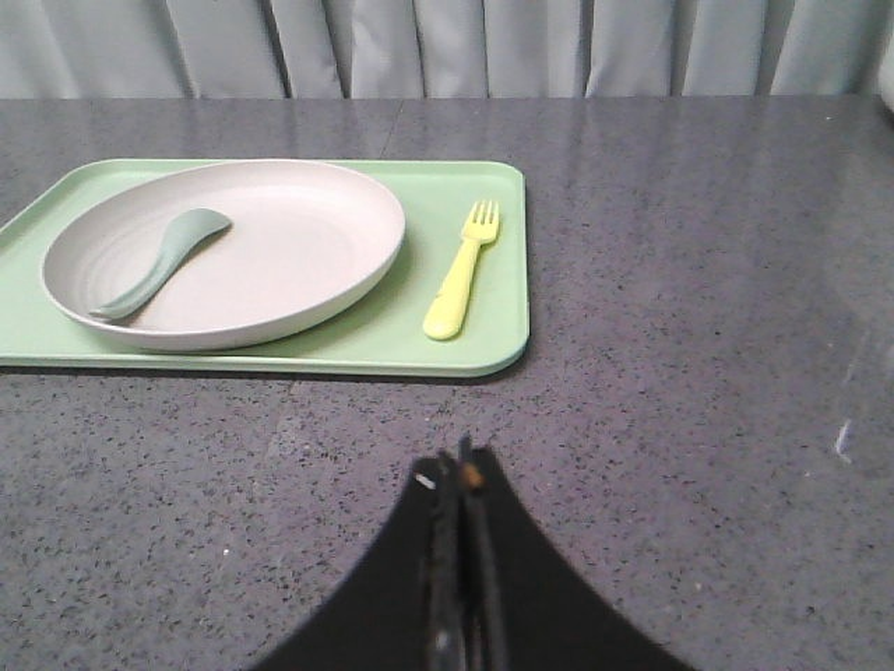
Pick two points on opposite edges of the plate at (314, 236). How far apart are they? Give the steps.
Real size ≈ 21.3 cm
Edge pixels: (46, 291), (403, 220)
Size in pixels = sqrt((403 - 46)^2 + (291 - 220)^2) = 364 px
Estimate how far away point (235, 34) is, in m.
0.732
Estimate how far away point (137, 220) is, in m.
0.493
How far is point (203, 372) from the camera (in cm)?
38.1
